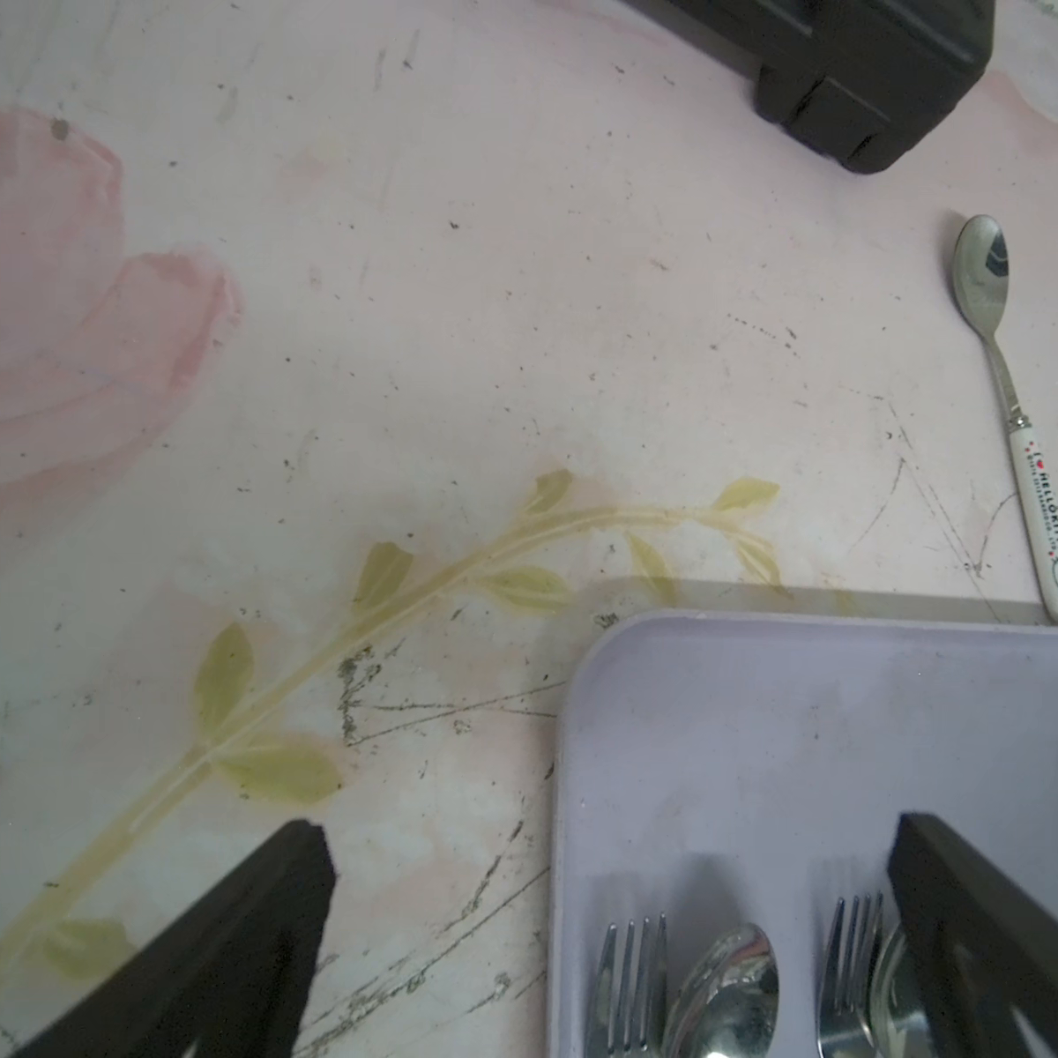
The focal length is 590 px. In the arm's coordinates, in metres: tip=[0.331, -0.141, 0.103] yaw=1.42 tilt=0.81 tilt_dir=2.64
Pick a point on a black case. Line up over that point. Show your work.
Black case: pixel (871, 68)
Spot straight below the gripper: (512, 783)
Offset right in the picture ~ 0.116 m
Offset up in the picture ~ 0.239 m
Picture right, in the arm's axes = (cos(yaw), sin(yaw)) = (cos(1.42), sin(1.42)) = (0.150, 0.989)
Picture up, in the arm's axes = (-sin(yaw), cos(yaw)) = (-0.989, 0.150)
Move = offset right * picture right + offset up * picture up = 0.116 * (0.150, 0.989) + 0.239 * (-0.989, 0.150) = (-0.219, 0.151) m
New position = tip + move = (0.331, -0.141) + (-0.219, 0.151) = (0.112, 0.010) m
Length of the move = sqrt((-0.219)**2 + 0.151**2) = 0.266 m
Already lined up (within 0.02 m)? 0.266 >= 0.02, so no
